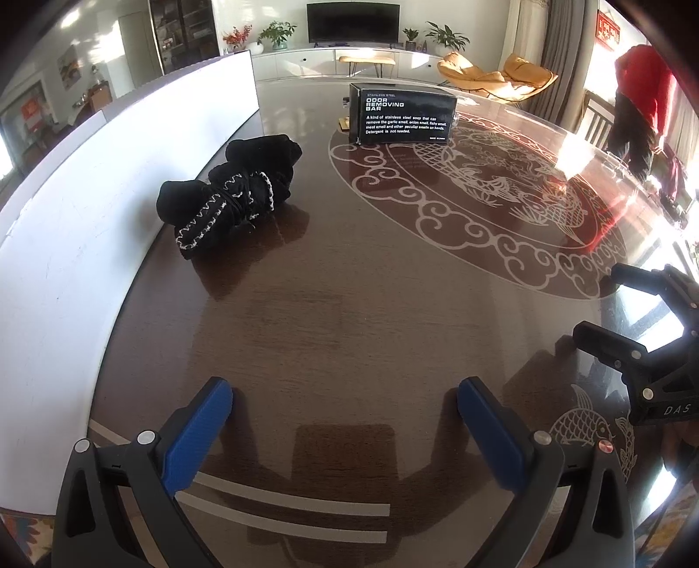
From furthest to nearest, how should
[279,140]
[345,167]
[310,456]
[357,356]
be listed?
1. [345,167]
2. [279,140]
3. [357,356]
4. [310,456]

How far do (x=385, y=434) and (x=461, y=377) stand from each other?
42mm

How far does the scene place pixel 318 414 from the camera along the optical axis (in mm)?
103

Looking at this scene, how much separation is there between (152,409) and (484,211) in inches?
9.45

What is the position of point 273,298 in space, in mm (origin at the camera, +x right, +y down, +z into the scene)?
(-35, -2, 132)

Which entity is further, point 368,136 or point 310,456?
point 368,136

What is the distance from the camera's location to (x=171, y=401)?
0.338 feet

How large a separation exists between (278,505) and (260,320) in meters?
0.085

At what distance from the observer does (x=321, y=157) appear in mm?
202

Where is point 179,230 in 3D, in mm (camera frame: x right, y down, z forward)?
(-86, -38, 118)

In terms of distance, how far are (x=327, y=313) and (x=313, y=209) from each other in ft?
0.253

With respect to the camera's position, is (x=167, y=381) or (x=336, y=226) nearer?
(x=167, y=381)

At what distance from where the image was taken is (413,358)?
0.115 metres

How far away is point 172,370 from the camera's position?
0.111 metres

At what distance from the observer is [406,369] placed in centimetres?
11.3

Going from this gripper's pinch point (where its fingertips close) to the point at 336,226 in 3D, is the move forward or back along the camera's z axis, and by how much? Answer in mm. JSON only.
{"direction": "forward", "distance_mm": 27}

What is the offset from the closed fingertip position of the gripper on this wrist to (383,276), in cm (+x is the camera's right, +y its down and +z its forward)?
(2.1, -4.8, 0.7)

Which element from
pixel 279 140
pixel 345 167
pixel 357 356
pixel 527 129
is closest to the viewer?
pixel 357 356

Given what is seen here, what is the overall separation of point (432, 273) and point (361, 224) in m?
0.052

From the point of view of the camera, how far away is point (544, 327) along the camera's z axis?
0.120 metres

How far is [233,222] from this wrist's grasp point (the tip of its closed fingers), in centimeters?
9.8

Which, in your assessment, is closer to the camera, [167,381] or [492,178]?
[167,381]

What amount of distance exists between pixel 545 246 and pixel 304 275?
17.1cm

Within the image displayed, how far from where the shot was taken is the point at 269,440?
9.7cm

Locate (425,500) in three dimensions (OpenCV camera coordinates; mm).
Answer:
(33, 80, 83)

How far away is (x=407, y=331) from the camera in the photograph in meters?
0.122

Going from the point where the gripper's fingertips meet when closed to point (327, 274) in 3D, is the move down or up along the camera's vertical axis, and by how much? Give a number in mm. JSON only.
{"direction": "up", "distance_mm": 49}
